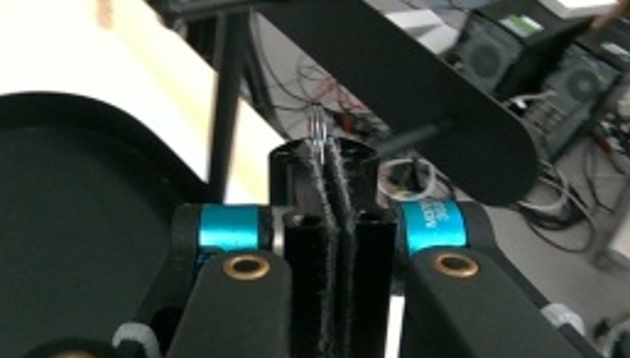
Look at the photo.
Pixel (579, 246) is how far from the camera?
Options: 4.901 m | 0.622 m | 2.462 m | 1.237 m
Answer:
1.237 m
Pixel (20, 138) is how far from the camera?
Options: 0.156 m | 0.324 m
Answer:
0.324 m
Pixel (520, 351) is how far from the camera?
Options: 0.061 m | 0.098 m | 0.038 m
Answer:
0.061 m
Pixel (525, 8) is how far from the camera?
Options: 2.233 m | 1.323 m
Answer:
1.323 m
Pixel (106, 319) is how far from the camera?
Options: 0.259 m | 0.400 m
Answer:
0.259 m
Pixel (557, 246) is how far from the camera?
Options: 2.667 m | 1.221 m | 0.559 m
Answer:
1.221 m
Could you estimate how far pixel (74, 329) is from the camera?
Options: 0.419 m | 0.251 m
Answer:
0.251 m
